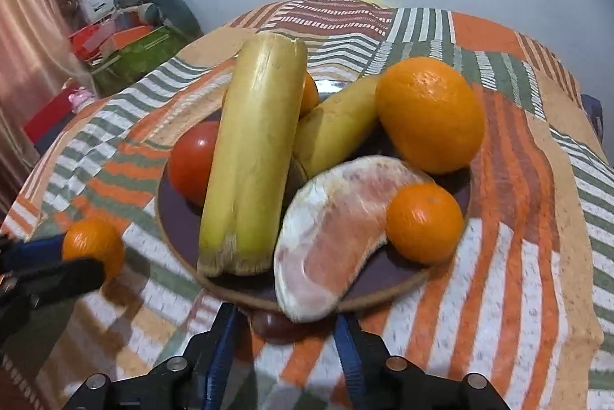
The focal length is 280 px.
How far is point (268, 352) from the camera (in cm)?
11.4
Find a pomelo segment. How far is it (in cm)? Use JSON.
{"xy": [335, 219], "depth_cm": 11.3}
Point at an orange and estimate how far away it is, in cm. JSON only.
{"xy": [430, 111], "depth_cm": 10.6}
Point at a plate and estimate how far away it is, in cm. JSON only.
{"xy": [387, 274], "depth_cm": 10.9}
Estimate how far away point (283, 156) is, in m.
0.11
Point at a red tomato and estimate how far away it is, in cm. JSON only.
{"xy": [190, 156], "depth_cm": 12.8}
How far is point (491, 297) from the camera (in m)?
0.11
